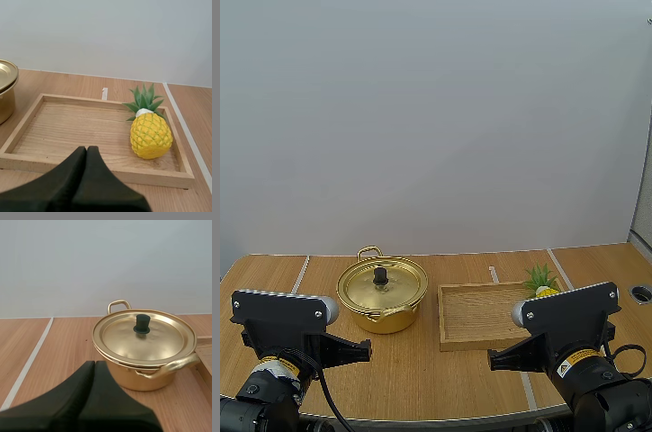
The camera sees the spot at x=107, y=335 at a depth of 28.7cm.
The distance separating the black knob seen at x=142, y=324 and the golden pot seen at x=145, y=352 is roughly 4.9cm.
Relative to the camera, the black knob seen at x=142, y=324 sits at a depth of 26.8cm.
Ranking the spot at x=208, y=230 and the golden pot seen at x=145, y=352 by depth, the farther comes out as the spot at x=208, y=230.
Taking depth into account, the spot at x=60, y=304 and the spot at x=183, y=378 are 35.3cm apart.
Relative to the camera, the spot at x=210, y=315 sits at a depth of 48.2cm.
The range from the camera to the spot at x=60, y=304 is 47.9cm.
